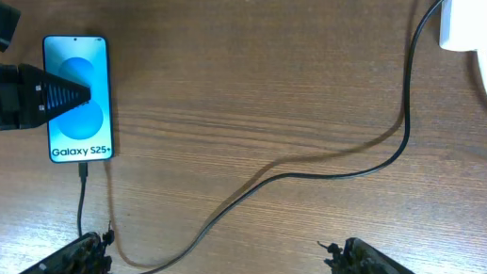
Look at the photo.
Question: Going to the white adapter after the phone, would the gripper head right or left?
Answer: right

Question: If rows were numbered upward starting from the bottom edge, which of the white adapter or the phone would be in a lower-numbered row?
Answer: the phone

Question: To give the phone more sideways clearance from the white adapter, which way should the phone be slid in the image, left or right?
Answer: left

